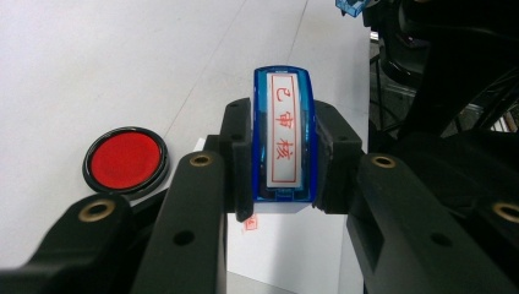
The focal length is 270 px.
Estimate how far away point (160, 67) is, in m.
0.310
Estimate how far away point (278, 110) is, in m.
0.099
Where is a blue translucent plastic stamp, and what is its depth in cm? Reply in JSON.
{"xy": [283, 126], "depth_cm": 9.8}
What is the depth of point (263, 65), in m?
0.333
